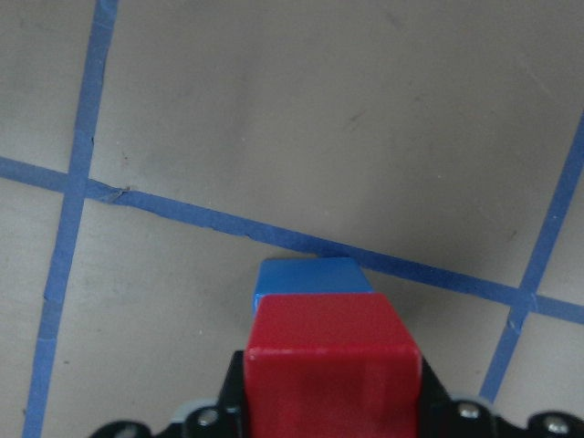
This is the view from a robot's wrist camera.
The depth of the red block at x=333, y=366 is 12.6cm.
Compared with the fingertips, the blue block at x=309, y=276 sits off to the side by 0.5cm left.
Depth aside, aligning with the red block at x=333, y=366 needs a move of 0.0cm right and 1.8cm up.
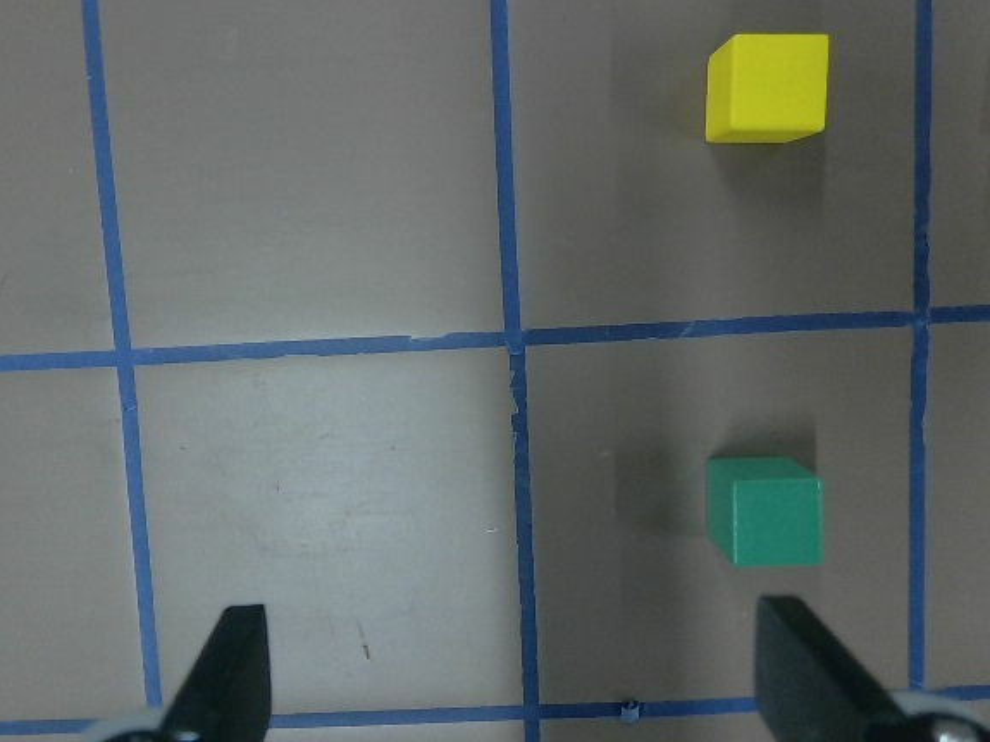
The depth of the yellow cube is 41.8cm.
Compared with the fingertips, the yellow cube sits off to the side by 15.6cm right.
